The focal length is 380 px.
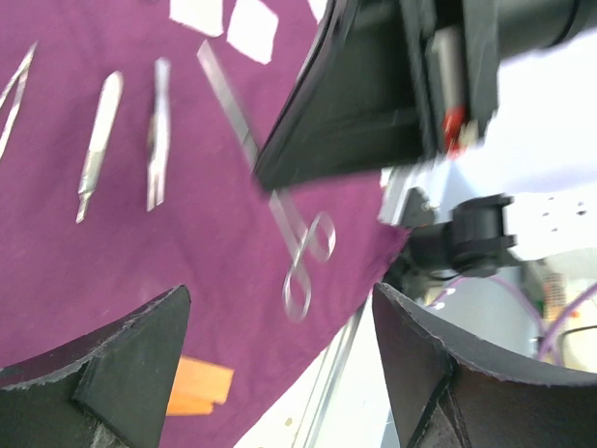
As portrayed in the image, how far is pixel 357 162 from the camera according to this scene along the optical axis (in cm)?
16.7

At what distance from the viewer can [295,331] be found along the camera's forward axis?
369 millimetres

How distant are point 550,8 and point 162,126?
0.27 meters

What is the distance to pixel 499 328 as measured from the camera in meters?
0.72

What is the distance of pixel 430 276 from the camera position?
511mm

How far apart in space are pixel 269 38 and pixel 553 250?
0.38 metres

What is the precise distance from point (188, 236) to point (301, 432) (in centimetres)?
21.6

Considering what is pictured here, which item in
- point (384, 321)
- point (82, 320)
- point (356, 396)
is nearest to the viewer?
point (384, 321)

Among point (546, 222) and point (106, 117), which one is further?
point (546, 222)

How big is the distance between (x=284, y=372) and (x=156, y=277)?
0.495 feet

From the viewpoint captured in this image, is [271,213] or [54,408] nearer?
[54,408]

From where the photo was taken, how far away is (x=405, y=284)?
50.0cm

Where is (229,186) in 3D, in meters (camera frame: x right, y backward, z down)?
(-0.063, -0.347, -0.034)

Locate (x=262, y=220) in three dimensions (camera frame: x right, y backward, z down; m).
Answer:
(-0.035, -0.366, -0.003)

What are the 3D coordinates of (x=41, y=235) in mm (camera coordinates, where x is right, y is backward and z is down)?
(-165, -240, 7)

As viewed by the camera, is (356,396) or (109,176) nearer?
(109,176)

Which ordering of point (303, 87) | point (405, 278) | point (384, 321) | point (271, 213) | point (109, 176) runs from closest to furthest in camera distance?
point (384, 321) → point (303, 87) → point (109, 176) → point (271, 213) → point (405, 278)

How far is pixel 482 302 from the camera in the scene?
2.253ft

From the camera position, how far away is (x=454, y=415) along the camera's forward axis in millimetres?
74

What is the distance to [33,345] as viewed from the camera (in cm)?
22.8

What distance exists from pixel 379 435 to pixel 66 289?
364 mm

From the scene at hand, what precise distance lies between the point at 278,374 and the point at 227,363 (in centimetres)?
5.7

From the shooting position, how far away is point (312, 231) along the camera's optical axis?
1.350ft
